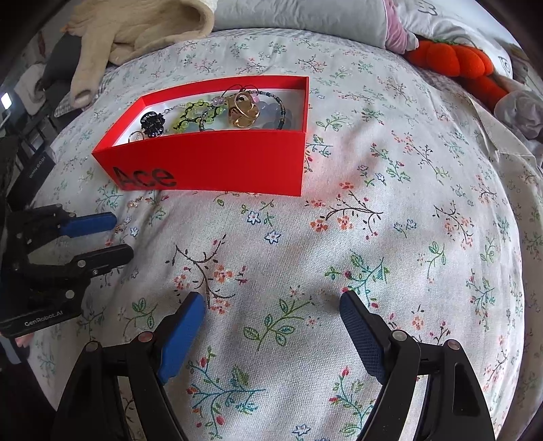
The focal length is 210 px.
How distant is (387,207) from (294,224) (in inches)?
3.05

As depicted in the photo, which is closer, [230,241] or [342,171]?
[230,241]

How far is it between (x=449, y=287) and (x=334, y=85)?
31.6cm

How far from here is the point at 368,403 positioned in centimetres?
8.6

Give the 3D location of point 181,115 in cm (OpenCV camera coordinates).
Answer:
(-8.2, -11.1, 15.3)

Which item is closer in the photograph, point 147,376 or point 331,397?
point 147,376

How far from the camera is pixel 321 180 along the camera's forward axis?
0.16 m

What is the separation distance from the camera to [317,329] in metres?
0.11

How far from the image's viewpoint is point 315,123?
0.19 meters

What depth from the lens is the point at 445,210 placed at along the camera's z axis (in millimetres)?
144

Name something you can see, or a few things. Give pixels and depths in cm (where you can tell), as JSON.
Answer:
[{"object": "orange plush toy", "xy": [455, 64]}, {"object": "floral bedspread", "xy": [407, 237], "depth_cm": 13.4}]

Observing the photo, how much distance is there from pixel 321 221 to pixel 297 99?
0.331ft

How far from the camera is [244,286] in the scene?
0.406ft

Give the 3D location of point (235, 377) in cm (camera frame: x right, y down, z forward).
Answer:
(-2.0, 7.5, 9.4)

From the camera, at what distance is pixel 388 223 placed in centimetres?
14.1

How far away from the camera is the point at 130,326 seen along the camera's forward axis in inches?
4.15

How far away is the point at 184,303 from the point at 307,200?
0.10 meters

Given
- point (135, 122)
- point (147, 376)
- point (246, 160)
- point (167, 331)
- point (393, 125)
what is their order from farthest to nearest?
1. point (393, 125)
2. point (135, 122)
3. point (246, 160)
4. point (167, 331)
5. point (147, 376)
